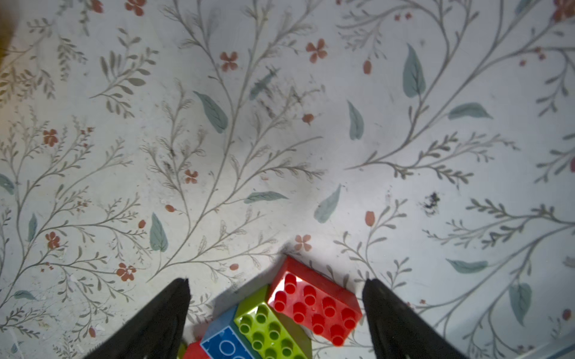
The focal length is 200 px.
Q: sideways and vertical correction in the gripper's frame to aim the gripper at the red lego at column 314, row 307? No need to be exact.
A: You'd move 0.03 m to the right and 0.06 m down.
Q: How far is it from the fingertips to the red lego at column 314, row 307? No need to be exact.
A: 0.07 m from the fingertips.
